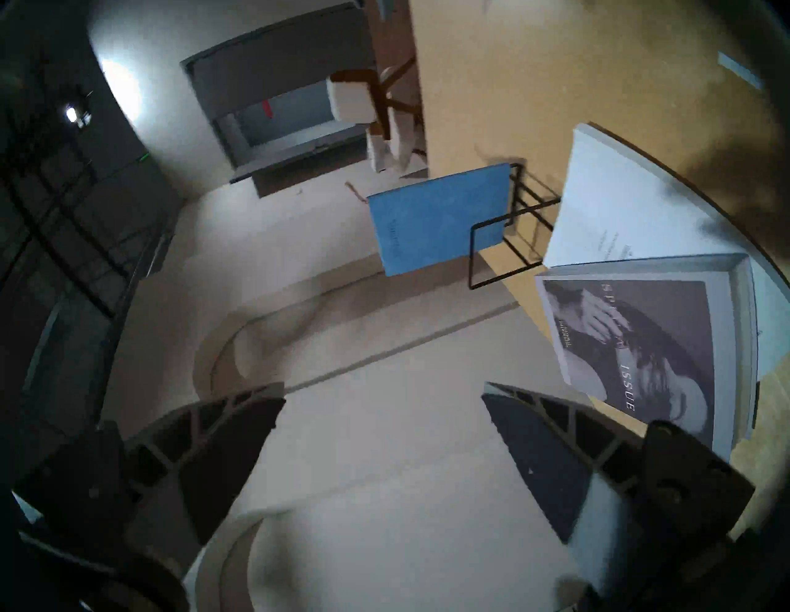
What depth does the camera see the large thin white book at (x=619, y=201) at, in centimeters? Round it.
The camera is 27 cm from the large thin white book at (x=619, y=201).
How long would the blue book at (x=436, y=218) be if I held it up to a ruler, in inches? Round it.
Looks like 9 in.
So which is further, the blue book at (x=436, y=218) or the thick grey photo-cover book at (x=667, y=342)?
The blue book is farther.
